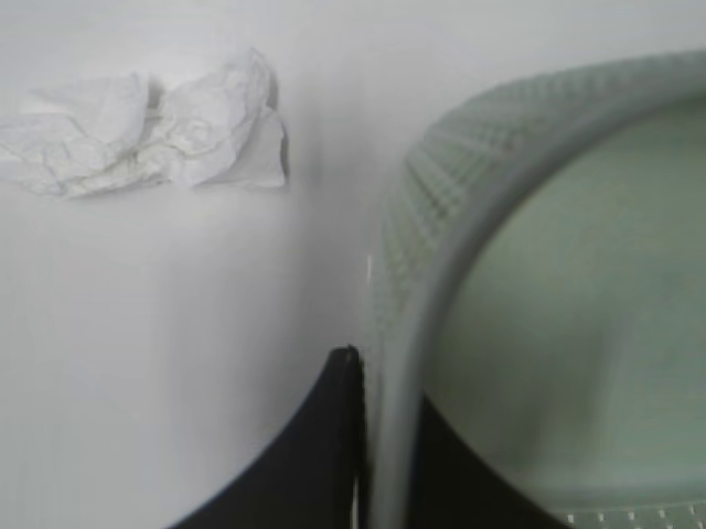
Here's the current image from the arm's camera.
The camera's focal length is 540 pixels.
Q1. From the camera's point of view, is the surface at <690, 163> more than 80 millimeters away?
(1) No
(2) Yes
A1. (2) Yes

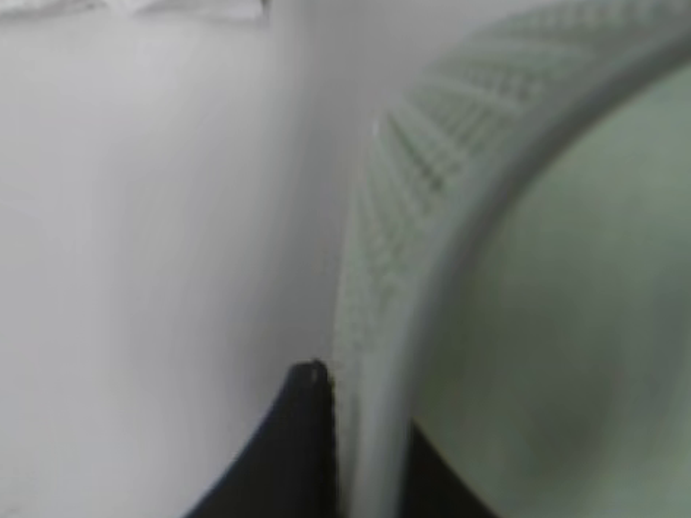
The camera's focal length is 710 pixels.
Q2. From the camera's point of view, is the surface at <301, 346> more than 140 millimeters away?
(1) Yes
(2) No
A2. (1) Yes

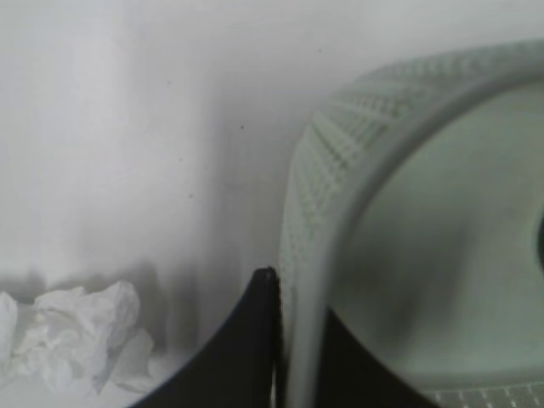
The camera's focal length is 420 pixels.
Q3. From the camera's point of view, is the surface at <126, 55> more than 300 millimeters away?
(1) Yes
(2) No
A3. (2) No

